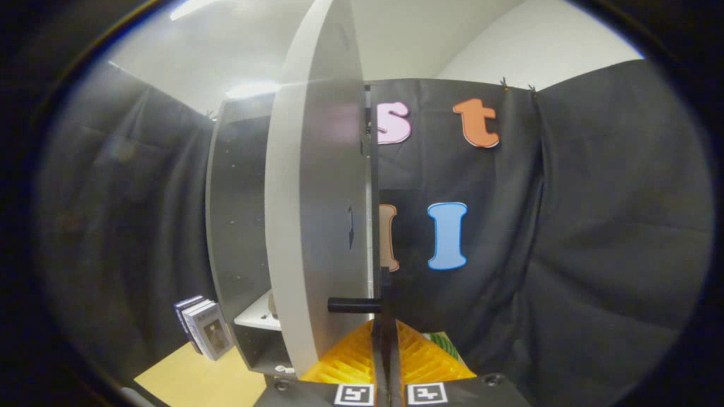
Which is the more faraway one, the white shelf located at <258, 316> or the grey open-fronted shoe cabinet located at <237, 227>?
grey open-fronted shoe cabinet
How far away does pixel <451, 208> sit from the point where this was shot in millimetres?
873
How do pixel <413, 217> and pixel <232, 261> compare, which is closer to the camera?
pixel <232, 261>
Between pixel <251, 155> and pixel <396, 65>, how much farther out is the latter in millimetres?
1437
